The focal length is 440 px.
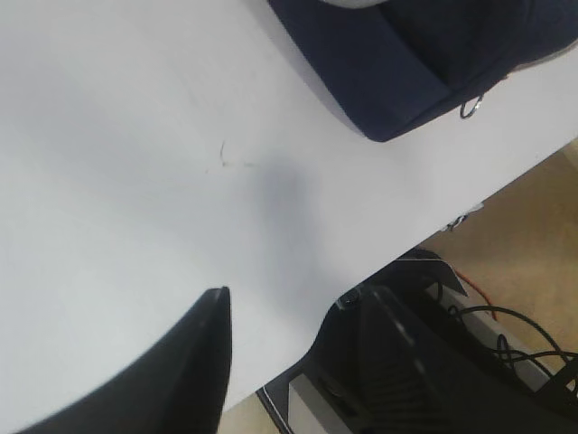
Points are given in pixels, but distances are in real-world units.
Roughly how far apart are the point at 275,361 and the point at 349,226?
127 mm

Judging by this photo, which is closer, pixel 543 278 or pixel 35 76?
pixel 35 76

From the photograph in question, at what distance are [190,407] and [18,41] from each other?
36.4 cm

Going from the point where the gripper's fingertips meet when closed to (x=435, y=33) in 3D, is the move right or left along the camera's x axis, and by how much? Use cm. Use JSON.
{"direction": "right", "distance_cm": 7.9}

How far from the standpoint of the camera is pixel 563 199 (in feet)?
4.181

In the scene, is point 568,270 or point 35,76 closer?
point 35,76

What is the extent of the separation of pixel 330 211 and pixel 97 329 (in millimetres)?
207

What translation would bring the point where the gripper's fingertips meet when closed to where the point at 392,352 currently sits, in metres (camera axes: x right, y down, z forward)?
(0.019, -0.001, -0.030)

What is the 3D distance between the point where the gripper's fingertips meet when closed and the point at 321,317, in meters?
0.263

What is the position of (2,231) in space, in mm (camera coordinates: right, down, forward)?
(-216, 22, 338)

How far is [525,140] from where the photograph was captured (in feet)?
1.343

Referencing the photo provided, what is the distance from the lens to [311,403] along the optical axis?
2.927ft

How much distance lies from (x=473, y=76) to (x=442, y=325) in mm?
664

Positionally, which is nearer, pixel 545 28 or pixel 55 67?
pixel 545 28

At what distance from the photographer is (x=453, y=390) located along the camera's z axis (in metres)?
0.072

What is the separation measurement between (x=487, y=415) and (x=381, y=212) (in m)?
0.325

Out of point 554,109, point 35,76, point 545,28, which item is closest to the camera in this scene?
point 545,28

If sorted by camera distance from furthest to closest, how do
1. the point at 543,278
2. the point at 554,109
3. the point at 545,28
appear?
the point at 543,278, the point at 554,109, the point at 545,28

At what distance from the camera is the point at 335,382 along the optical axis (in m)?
0.824

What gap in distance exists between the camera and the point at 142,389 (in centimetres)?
7.2

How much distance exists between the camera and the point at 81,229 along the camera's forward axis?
1.136 feet

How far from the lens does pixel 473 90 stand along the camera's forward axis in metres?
0.260

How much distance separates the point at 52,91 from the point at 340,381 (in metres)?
0.685

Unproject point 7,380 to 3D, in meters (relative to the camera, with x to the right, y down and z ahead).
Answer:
(-0.211, 0.133, 0.335)

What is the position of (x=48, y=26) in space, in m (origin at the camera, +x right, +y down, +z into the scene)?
(-0.187, -0.136, 0.348)

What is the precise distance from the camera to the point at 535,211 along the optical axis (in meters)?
1.263

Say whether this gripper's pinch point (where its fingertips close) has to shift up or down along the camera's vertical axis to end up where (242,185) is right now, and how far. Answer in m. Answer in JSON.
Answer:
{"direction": "up", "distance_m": 0.045}
